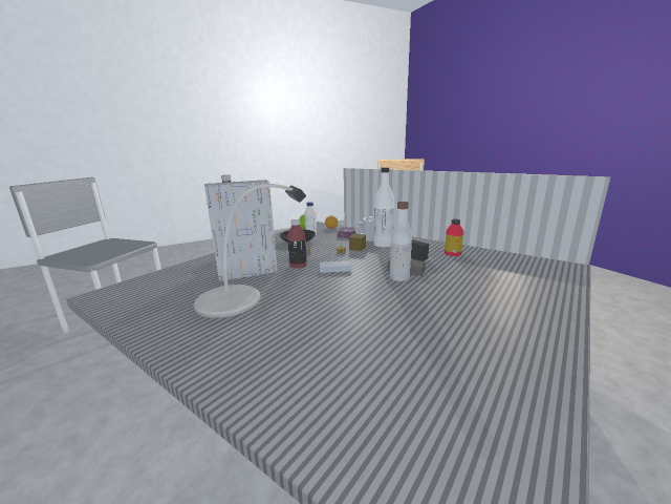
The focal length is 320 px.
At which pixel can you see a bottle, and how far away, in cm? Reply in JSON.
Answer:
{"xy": [454, 238], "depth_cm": 113.3}

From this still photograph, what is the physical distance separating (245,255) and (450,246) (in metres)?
0.70

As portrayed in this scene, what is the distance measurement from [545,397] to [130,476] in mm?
1253

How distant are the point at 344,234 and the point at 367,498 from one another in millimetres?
1081

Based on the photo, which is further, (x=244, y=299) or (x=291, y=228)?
(x=291, y=228)

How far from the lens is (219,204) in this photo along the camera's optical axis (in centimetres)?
92.6

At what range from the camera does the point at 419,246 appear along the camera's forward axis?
1100mm

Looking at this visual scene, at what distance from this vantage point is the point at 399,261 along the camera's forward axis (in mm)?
943

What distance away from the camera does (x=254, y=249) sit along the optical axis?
3.288ft

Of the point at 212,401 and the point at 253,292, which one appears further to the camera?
the point at 253,292

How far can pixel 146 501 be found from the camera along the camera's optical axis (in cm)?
98.3

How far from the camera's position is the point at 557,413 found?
0.49 m

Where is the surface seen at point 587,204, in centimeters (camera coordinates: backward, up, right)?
(-123.5, 18.3, 96.7)

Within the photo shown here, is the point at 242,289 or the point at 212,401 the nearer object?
the point at 212,401

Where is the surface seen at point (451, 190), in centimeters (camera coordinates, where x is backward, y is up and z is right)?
(-152.8, 29.1, 55.0)

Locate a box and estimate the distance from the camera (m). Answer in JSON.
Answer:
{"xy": [334, 267], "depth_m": 1.035}

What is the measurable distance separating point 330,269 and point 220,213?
1.225 ft

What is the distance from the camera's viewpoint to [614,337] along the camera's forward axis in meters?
1.71

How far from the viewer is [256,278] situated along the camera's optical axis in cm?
100.6
